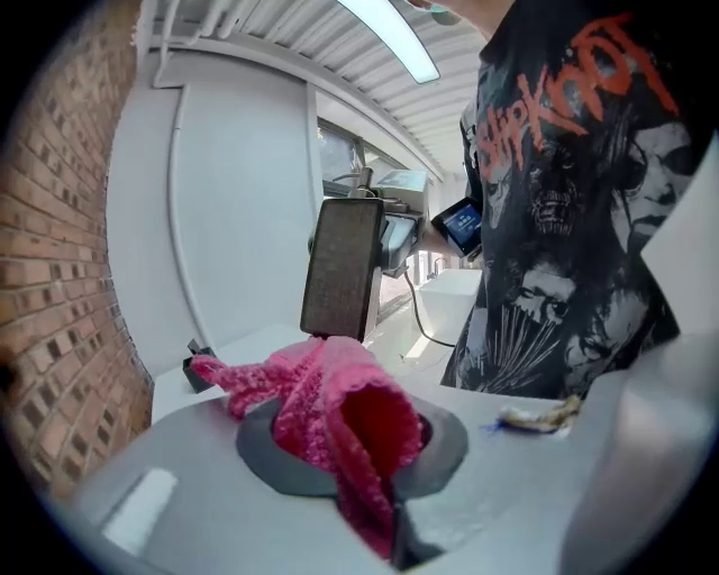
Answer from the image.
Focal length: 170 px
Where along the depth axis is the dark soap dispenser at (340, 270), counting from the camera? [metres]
0.142 metres

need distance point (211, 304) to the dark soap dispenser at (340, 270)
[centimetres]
100.8 centimetres

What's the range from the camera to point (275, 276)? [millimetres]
1039 millimetres

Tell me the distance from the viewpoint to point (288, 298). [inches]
43.9 inches

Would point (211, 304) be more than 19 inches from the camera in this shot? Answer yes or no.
yes

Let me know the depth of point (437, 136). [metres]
2.321 metres

